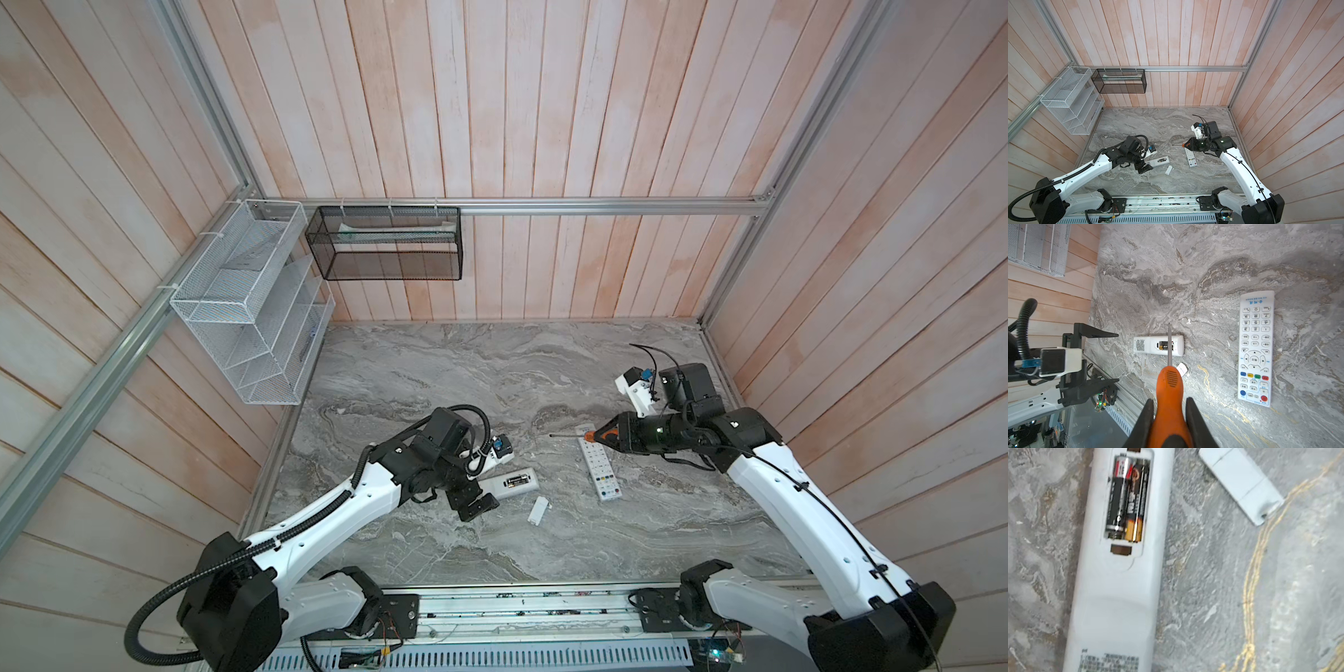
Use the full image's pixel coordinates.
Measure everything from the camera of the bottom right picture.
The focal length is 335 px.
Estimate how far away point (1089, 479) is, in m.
0.216
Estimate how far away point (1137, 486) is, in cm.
19.6
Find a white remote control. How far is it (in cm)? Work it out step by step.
Pixel: (1113, 605)
Edges: (1074, 591), (1158, 601)
Span in the image = sqrt((1158 - 1074)^2 + (601 - 591)^2) = 85 px
True span: about 4.8 cm
Distance from the camera = focal length * true span / span in the image = 335 * 4.8 / 85 = 18.9 cm
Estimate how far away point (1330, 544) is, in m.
0.214
